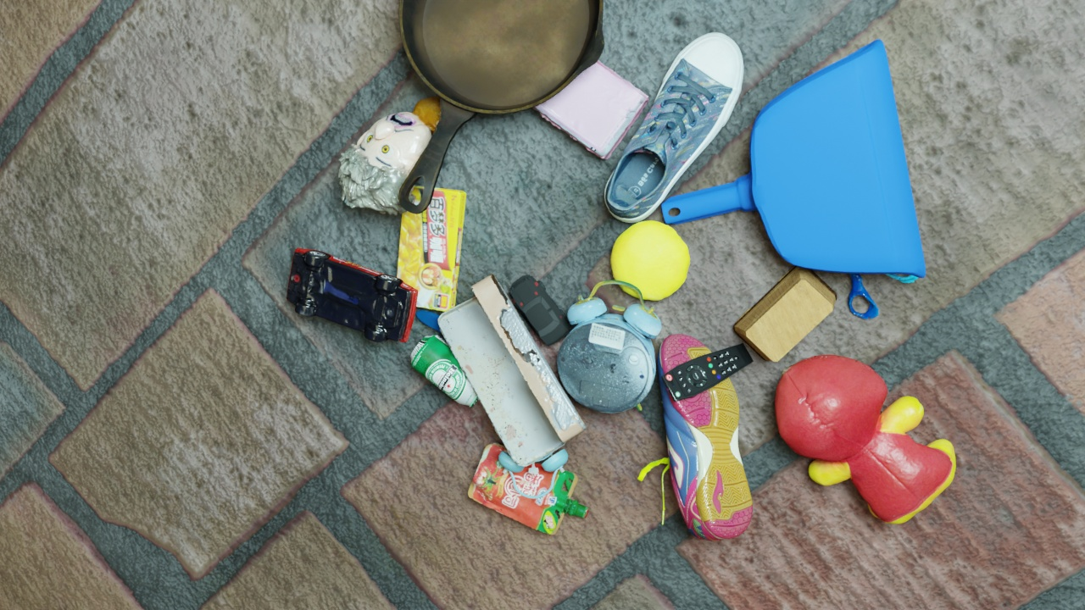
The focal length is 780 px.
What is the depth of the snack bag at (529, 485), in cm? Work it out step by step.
Opposite edges: (476, 470), (587, 513)
Real span ~ 15.4 cm
Apparent span = sqrt((587 - 476)**2 + (513 - 470)**2) = 119 px
Depth = focal length * real span / apparent span = 780 * 15.4 / 119 = 100.9 cm
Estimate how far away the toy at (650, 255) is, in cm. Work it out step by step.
Opposite edges: (650, 219), (650, 300)
Real span ~ 9.6 cm
Apparent span = 300 - 219 = 81 px
Depth = focal length * real span / apparent span = 780 * 9.6 / 81 = 92.4 cm
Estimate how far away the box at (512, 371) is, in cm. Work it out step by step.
Opposite edges: (463, 302), (553, 456)
Real span ~ 21.2 cm
Apparent span = sqrt((553 - 463)**2 + (456 - 302)**2) = 178 px
Depth = focal length * real span / apparent span = 780 * 21.2 / 178 = 92.9 cm
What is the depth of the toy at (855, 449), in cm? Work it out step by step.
Opposite edges: (779, 380), (943, 491)
Real span ~ 22.4 cm
Apparent span = sqrt((943 - 779)**2 + (491 - 380)**2) = 198 px
Depth = focal length * real span / apparent span = 780 * 22.4 / 198 = 88.2 cm
